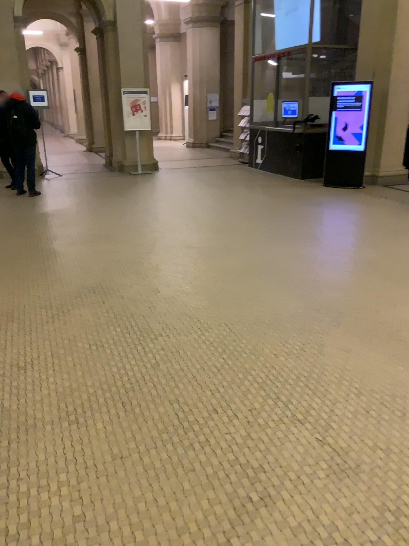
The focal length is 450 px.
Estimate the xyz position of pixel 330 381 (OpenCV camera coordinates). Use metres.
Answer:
(0.71, 0.64, 2.54)

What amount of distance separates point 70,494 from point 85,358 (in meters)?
1.06

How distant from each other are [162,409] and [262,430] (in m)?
0.52

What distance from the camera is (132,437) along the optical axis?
2.13 meters

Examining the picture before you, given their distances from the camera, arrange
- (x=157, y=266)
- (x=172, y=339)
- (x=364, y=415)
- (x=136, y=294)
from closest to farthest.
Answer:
1. (x=364, y=415)
2. (x=172, y=339)
3. (x=136, y=294)
4. (x=157, y=266)

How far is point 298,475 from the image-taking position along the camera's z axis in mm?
1905

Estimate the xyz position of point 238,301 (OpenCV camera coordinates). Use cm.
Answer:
(28, 27, 362)

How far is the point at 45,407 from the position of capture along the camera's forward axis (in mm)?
2350

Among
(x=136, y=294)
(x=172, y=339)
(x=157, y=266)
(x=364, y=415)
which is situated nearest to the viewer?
(x=364, y=415)

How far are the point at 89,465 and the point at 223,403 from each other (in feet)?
2.43

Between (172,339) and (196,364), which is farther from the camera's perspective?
(172,339)

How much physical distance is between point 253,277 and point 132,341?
150cm

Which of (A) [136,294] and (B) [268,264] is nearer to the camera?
(A) [136,294]

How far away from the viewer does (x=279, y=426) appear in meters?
2.19

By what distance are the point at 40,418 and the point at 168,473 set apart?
2.51ft

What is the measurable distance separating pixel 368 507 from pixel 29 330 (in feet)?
7.82

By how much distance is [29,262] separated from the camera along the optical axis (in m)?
4.54

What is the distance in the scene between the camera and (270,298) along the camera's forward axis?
3.66m

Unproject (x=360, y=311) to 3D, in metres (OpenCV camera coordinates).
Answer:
(1.18, 0.33, 3.40)

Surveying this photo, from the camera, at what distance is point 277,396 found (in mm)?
2416

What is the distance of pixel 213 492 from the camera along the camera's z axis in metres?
1.83

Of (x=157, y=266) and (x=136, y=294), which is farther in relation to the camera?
(x=157, y=266)

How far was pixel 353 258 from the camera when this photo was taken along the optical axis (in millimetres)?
4570
